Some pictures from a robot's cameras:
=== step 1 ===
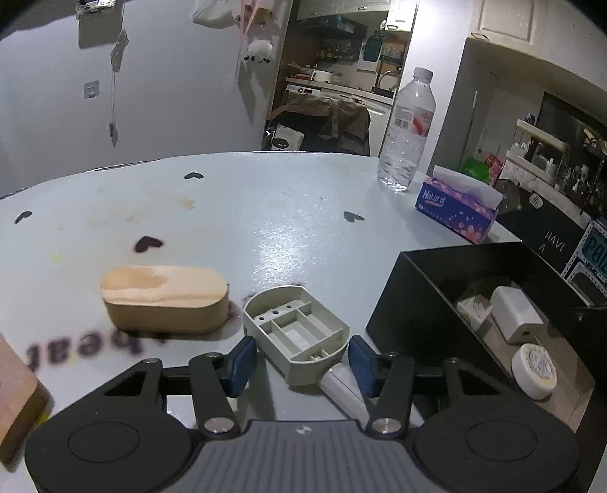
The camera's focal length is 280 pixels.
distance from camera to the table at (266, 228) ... 28.2 cm.
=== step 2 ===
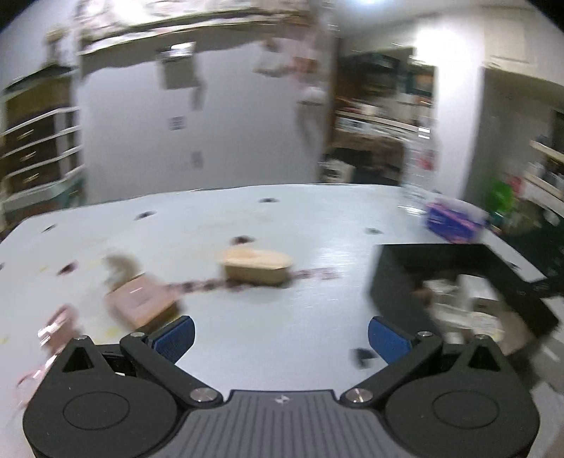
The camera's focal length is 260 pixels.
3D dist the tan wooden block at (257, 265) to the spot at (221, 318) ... 7.7 cm.
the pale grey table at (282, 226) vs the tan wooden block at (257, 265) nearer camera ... The tan wooden block.
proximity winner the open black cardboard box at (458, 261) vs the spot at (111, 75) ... The open black cardboard box at (458, 261).
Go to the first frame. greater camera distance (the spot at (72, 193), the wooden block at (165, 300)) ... The spot at (72, 193).
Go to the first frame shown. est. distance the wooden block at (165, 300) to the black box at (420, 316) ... 14.7 cm.
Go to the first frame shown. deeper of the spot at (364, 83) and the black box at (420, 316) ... The spot at (364, 83).
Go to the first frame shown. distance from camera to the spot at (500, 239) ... 40.8 cm.
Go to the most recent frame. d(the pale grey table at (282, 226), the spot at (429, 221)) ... 29.9 cm.
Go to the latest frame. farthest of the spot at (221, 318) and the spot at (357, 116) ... The spot at (357, 116).
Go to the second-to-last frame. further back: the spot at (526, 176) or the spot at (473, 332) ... The spot at (526, 176).
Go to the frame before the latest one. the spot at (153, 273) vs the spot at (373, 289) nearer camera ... The spot at (153, 273).
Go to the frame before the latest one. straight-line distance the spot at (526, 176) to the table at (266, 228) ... 155.7 cm.
